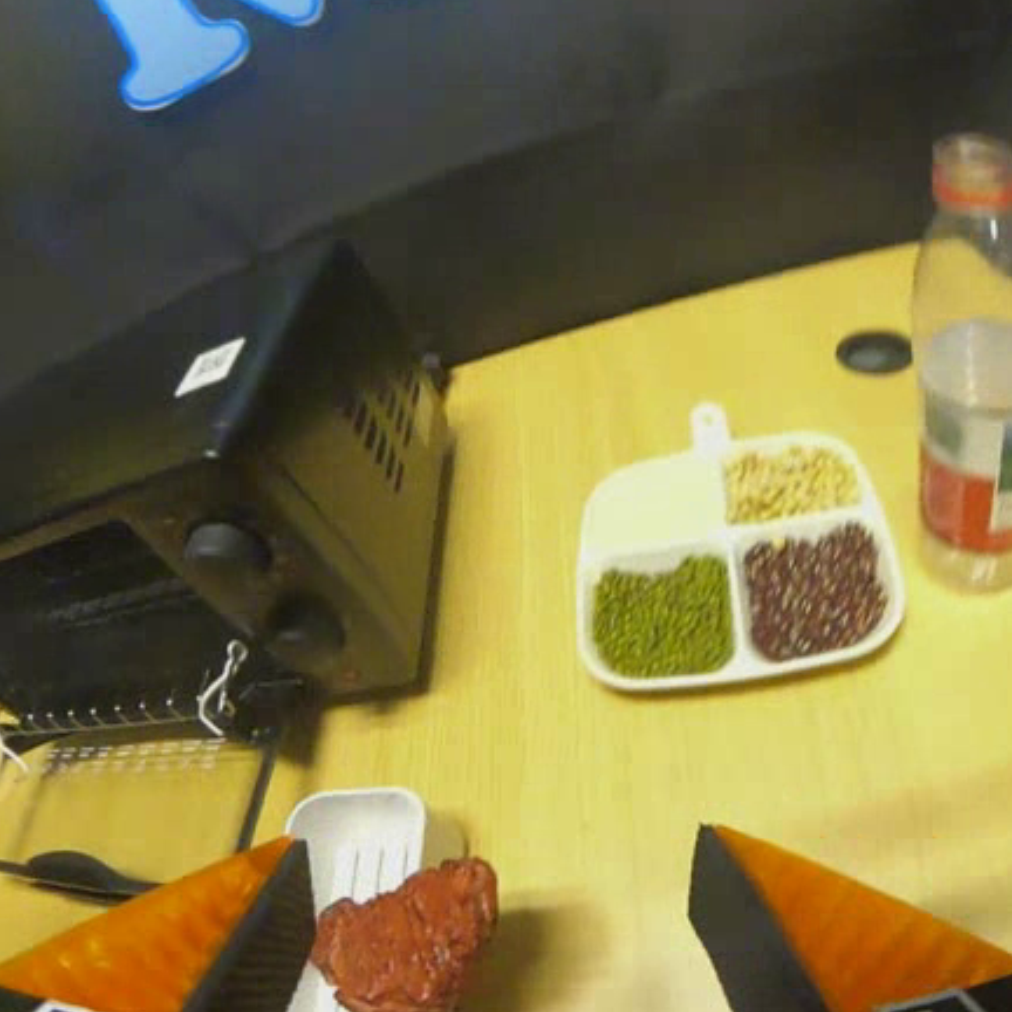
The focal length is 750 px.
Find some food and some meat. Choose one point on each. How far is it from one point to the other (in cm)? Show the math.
Food: pixel (664, 610), depth ≈ 35.2 cm
Meat: pixel (404, 938), depth ≈ 21.8 cm
Offset across the image ≈ 16.0 cm
Depth offset = 35.2 − 21.8 = 13.4 cm
Straight-line distance = √(offset across the image² + depth offset²) = √(16.0² + 13.4²) = 20.9 cm
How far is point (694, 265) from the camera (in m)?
0.528
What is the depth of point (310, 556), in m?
0.321
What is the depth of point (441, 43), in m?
0.409
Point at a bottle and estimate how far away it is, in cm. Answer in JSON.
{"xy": [987, 293], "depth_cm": 19.1}
